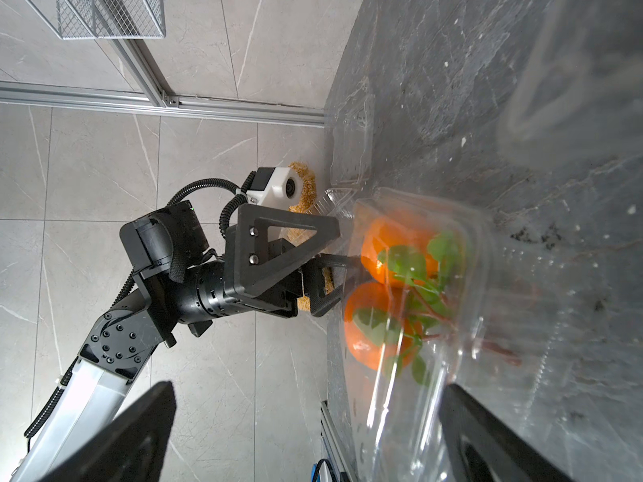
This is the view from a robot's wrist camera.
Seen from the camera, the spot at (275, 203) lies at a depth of 11 in.
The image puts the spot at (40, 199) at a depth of 24 in.
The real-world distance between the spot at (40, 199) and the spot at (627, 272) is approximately 37 in.
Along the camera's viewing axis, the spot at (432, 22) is 10 in out.
